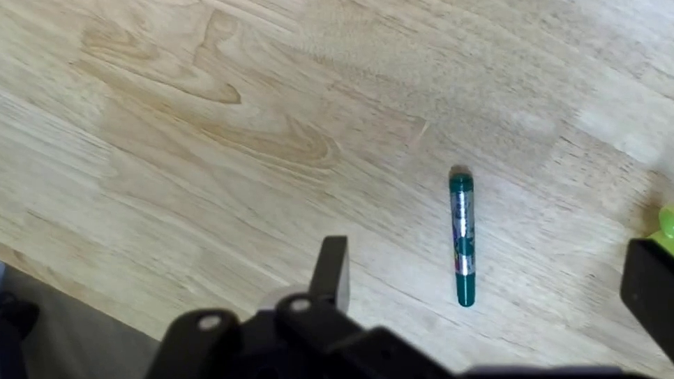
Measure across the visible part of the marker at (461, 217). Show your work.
Physical size ≈ 12.2 cm
Opposite edges: (460, 165), (464, 306)
Size in pixels = √((464 - 460)² + (306 - 165)²) = 141 px
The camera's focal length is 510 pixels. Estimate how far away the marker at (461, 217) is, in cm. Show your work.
Depth = focal length · physical size / size in pixels = 510 · 12.2 / 141 = 44.1 cm
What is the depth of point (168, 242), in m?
0.484
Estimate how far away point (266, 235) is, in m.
0.467
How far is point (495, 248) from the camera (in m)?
0.443
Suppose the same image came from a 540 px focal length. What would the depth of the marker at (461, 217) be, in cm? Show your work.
Depth = focal length · physical size / size in pixels = 540 · 12.2 / 141 = 46.7 cm
